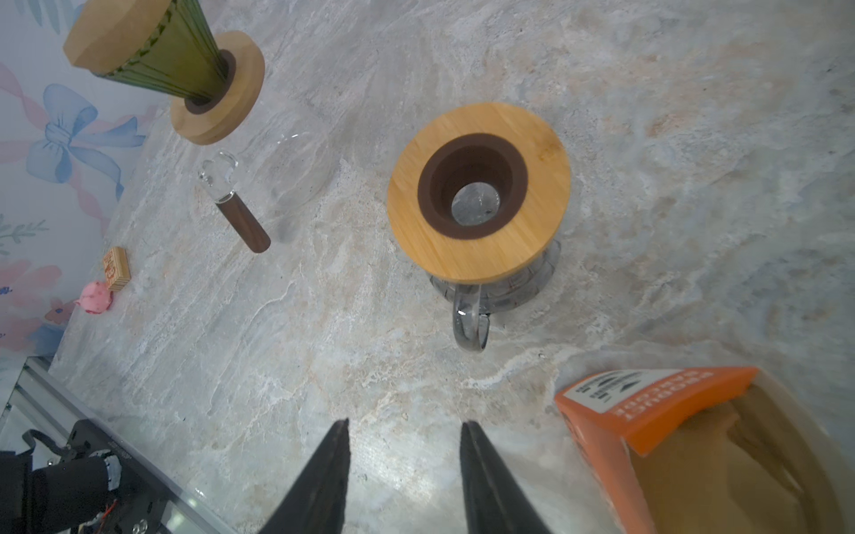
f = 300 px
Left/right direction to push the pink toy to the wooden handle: right.
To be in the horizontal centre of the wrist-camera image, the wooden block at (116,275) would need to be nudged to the right.
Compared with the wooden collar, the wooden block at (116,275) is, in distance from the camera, farther.
